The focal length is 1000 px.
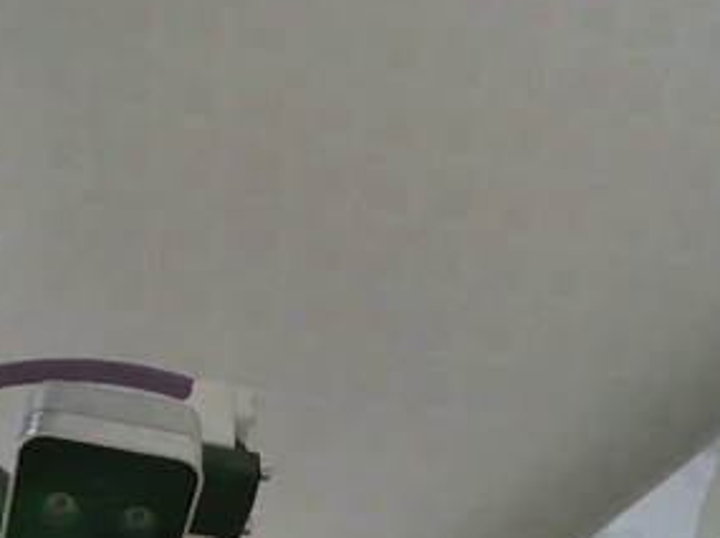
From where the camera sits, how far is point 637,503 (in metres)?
0.800

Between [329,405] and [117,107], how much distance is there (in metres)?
0.282

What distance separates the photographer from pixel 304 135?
75.9 cm

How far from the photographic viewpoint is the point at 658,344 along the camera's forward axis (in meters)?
0.863

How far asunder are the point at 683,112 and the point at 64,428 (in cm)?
71.4

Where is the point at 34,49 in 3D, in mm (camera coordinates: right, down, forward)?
(-229, -155, 699)

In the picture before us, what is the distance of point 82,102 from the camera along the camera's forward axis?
0.713m

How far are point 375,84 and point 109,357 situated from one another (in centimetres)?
28.5

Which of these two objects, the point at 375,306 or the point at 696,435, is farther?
the point at 696,435

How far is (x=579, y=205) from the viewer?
82.6 centimetres

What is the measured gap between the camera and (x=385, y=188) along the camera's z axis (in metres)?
0.782

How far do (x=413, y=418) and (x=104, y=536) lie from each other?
0.608 metres

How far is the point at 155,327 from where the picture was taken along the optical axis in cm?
75.3

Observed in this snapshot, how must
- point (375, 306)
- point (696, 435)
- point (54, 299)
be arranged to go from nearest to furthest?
point (54, 299) → point (375, 306) → point (696, 435)

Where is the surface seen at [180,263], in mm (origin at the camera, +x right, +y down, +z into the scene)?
(-136, -4, 750)

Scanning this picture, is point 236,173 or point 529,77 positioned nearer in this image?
point 236,173

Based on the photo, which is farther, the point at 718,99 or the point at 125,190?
the point at 718,99

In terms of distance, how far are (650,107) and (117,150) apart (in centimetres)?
41.3

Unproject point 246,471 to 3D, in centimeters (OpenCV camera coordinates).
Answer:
(-2.6, 4.6, 22.1)

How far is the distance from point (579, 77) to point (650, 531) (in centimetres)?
34.9

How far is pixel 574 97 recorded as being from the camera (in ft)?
2.658

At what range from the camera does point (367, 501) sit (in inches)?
32.24

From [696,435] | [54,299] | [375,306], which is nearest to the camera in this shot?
[54,299]
